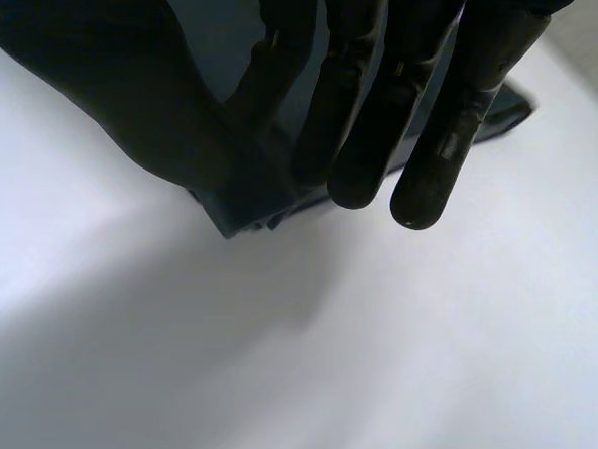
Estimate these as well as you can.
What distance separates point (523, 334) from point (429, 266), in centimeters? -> 8.3 centimeters
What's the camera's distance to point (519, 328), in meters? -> 0.269 meters
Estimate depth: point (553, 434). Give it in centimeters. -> 24.0 centimeters
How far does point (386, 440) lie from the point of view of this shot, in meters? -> 0.191 meters
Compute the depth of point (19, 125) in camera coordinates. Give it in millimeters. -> 183 millimeters
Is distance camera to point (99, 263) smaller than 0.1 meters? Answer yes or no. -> no
